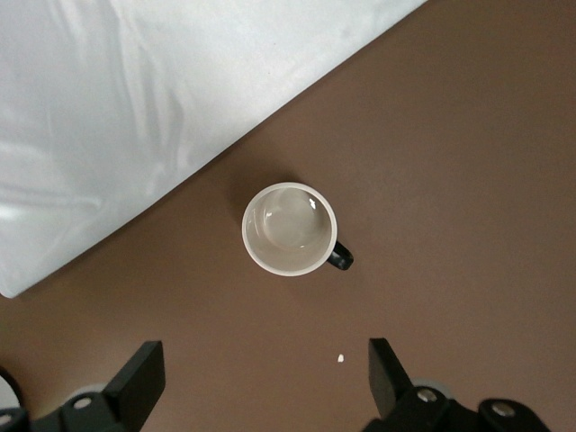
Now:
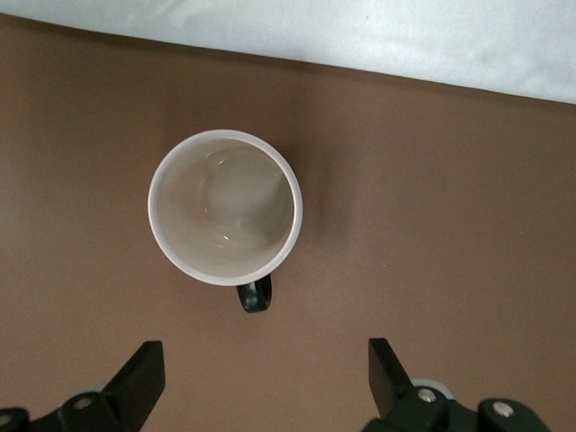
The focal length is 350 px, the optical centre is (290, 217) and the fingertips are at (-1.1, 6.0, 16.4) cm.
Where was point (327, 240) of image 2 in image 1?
[354, 200]
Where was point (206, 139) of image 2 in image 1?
[250, 207]
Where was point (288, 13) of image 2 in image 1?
[230, 109]
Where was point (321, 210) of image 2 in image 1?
[335, 188]
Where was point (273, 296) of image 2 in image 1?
[351, 251]
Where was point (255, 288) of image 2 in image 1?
[337, 254]
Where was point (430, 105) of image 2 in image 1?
[341, 84]
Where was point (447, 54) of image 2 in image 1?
[325, 51]
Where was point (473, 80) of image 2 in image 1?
[351, 50]
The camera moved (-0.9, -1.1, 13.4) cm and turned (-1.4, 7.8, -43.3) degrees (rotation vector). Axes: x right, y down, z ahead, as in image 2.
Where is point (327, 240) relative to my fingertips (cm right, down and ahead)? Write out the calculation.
Same point in image 1: (354, 200)
Lens distortion: small, but the point shifts too little to triangulate reliably
Estimated depth ≈ 29.8 cm
Right of the camera = (x − centre x) × depth ÷ focal length = (327 − 290) × 29.8 ÷ 350 = 3.2 cm
Down from the camera = (y − centre y) × depth ÷ focal length = (240 − 217) × 29.8 ÷ 350 = 2.0 cm
From the fingertips = (right, down, depth) − fingertips = (3.2, 2.0, 29.8) − (-1.1, 6.0, 16.4) = (4.3, -4.0, 13.4) cm
Would closing now pinch that exact spot? no
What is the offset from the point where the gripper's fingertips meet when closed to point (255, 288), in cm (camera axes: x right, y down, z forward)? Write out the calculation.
Same point in image 1: (337, 254)
Lens distortion: small
Without the rotation = (337, 254) rotated by (1.4, -7.8, 43.3) degrees = (259, 251)
Disparity in y = 251 − 288 = -37 px
Pixels from centre = 251 − 217 = 34 px
Depth = (focal length × move down − pixels from centre × move ahead) ÷ disparity = (350 × (-1.1) − 34 × 13.4) ÷ (-37) = (-385 − 455.6) ÷ (-37) = -840.6 ÷ (-37) = 22.7 cm
Right of the camera = (x − centre x) × depth ÷ focal length = (255 − 290) × 22.7 ÷ 350 = -2.3 cm
Down from the camera = (y − centre y) × depth ÷ focal length = (288 − 217) × 22.7 ÷ 350 = 4.6 cm
From the fingertips = (right, down, depth) − fingertips = (-2.3, 4.6, 22.7) − (-1.1, 6.0, 16.4) = (-1.2, -1.4, 6.3) cm
Would closing now pinch that exact spot? no
